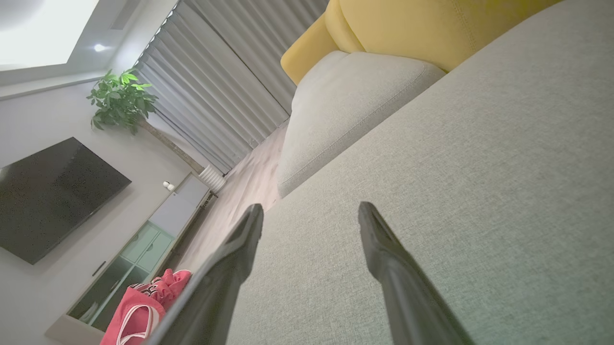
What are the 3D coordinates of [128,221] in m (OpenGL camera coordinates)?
(-1.894, -0.311, -2.470)

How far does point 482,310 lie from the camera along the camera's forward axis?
14.3 cm

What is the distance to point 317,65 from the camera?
2.38m

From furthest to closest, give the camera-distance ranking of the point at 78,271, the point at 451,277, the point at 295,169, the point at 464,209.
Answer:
the point at 78,271 > the point at 295,169 > the point at 464,209 > the point at 451,277

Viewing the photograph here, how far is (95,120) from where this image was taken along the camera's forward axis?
109.49 inches

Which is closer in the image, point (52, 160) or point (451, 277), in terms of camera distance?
point (451, 277)

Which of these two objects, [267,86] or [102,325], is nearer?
[102,325]

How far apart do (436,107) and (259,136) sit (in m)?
3.85

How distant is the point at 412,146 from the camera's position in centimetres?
29.4

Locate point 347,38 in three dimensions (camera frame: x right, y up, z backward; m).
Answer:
(0.262, 1.014, -1.543)

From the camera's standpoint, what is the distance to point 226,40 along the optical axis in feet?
10.60

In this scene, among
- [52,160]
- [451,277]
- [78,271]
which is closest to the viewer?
[451,277]

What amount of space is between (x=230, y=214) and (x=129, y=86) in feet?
7.51

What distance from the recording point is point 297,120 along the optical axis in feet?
3.45

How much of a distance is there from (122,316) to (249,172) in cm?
260.9

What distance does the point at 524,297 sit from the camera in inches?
5.26

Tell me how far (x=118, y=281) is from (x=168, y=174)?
1.67 meters

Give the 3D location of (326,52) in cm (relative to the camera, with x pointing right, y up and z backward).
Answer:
(20.4, 148.1, -250.4)

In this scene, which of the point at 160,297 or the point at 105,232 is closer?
the point at 160,297

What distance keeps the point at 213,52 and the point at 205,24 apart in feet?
1.13

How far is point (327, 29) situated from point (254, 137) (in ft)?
6.79

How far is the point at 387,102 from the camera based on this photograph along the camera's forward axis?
0.59m

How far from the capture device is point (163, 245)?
228.5 cm
